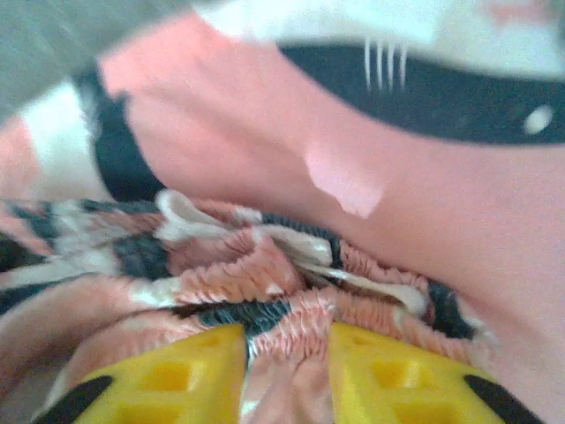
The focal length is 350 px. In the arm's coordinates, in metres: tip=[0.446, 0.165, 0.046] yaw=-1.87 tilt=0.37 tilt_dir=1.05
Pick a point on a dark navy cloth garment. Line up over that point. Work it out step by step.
Dark navy cloth garment: at (433, 99)
Going straight down, the gripper lands at: (291, 331)
Offset right in the image ≈ 0.029 m
Offset up in the image ≈ 0.061 m
Image right, in the arm's axes = (cos(yaw), sin(yaw)) = (cos(-1.87), sin(-1.87)) = (-0.295, -0.956)
Image up, in the arm's axes = (-sin(yaw), cos(yaw)) = (0.956, -0.295)
Move = offset right · image right + offset up · image up = 0.029 · (-0.295, -0.956) + 0.061 · (0.956, -0.295) = (0.050, -0.046) m
Target = tip + move = (0.446, 0.165) + (0.050, -0.046) = (0.496, 0.119) m
Distance to move = √(0.050² + (-0.046)²) = 0.068 m
Lined up before the move (within 0.02 m)? 0.068 ≥ 0.02, so no
